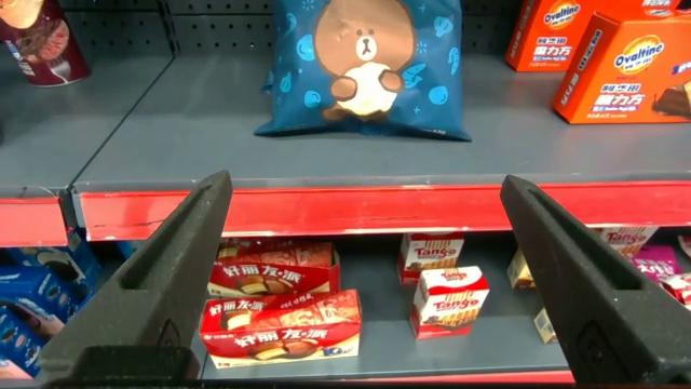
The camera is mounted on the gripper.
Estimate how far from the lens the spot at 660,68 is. It's 33.7 centimeters away.
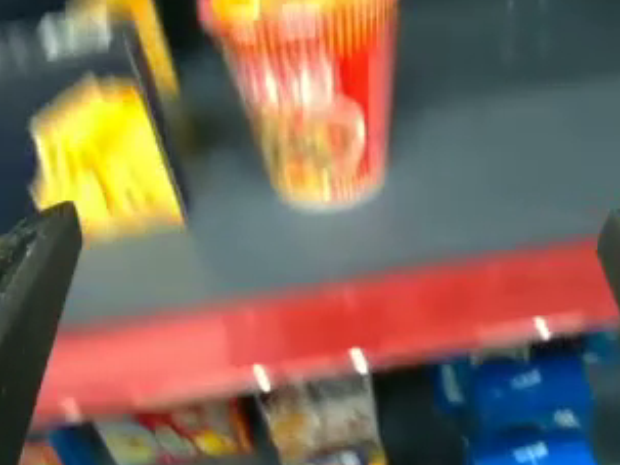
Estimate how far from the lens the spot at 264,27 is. It's 28.3 centimeters away.
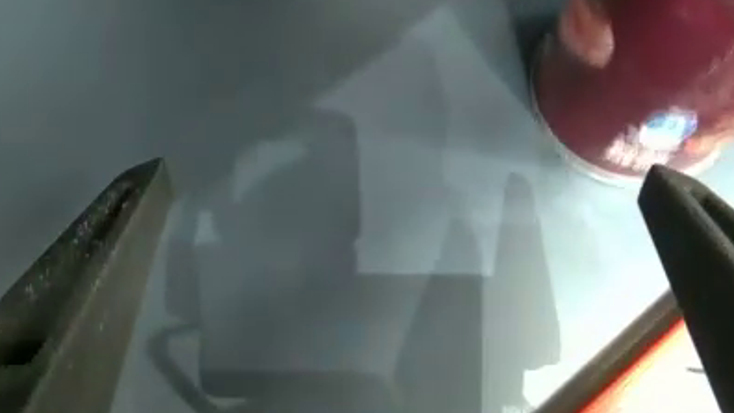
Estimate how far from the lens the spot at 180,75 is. It's 20.6 centimeters away.
